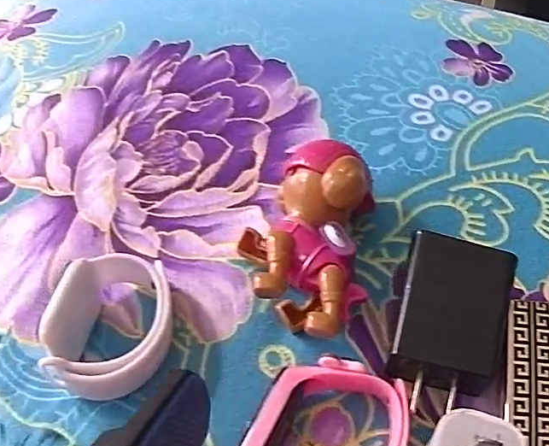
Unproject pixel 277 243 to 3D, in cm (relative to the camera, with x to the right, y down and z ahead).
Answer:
(0.1, 0.8, 19.7)

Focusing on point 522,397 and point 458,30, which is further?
point 458,30

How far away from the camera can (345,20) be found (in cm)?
33.5

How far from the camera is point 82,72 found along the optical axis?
33.0cm

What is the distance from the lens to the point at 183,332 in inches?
8.09

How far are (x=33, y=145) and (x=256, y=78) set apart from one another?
14.0cm

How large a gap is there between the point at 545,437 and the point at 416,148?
15.4 cm

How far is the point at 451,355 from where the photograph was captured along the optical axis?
0.541 ft

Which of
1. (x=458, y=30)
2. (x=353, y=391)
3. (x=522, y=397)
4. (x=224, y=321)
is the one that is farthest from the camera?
(x=458, y=30)

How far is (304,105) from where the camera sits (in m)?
0.283

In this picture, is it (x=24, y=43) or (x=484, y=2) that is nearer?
(x=24, y=43)

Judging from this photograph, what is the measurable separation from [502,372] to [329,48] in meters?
0.223

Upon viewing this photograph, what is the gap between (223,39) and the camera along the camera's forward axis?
13.18 inches

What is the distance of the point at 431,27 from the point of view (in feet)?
1.040

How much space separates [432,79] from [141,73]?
0.594 ft

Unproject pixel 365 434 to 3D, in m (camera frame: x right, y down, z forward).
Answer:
(0.029, 0.075, 0.173)

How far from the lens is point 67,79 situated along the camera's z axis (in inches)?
12.83

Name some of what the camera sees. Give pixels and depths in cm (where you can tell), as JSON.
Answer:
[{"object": "white wristband", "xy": [107, 328], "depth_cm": 21.0}, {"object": "patterned box", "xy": [538, 388], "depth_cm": 16.2}, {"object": "black charger", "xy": [457, 319], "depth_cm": 17.1}, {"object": "pink watch band", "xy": [320, 439]}, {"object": "toy dog", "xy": [312, 234], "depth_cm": 20.2}]
